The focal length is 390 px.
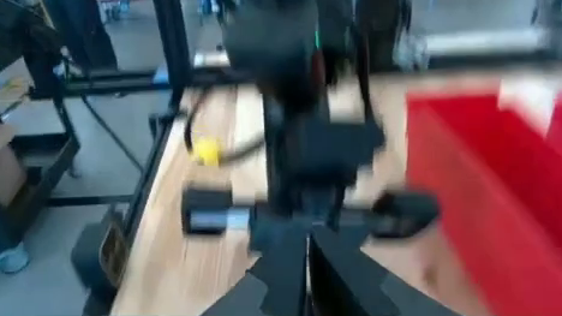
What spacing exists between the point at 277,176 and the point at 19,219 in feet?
5.768

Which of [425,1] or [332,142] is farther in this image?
[425,1]

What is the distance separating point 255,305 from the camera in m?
0.061

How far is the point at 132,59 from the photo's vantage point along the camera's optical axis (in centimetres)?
340.1

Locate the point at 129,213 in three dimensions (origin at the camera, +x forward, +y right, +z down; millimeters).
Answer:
(436, -172, 63)

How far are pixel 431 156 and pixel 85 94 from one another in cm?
61.6

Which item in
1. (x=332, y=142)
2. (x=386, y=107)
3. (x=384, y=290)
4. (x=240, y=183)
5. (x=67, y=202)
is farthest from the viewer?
(x=67, y=202)

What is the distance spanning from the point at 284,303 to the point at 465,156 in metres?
0.304

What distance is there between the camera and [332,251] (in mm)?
85

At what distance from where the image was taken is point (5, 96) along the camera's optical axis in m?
2.807

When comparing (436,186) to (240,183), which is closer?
(436,186)

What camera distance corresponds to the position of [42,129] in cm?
240.9

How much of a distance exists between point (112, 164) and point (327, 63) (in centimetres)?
216.4

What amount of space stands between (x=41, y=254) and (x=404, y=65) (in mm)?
1672

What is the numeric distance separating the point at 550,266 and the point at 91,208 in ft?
6.585

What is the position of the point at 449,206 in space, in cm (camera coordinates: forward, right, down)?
(36.7, 15.7, 4.5)

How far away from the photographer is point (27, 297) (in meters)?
1.462

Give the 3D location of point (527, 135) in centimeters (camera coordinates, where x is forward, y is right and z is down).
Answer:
(37.5, 23.4, -2.1)

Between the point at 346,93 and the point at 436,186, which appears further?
the point at 346,93

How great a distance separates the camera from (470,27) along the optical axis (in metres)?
3.833

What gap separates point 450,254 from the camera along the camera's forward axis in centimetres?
36.9

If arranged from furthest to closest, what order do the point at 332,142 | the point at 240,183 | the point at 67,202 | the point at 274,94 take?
the point at 67,202
the point at 240,183
the point at 274,94
the point at 332,142

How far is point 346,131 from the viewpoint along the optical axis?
244 millimetres
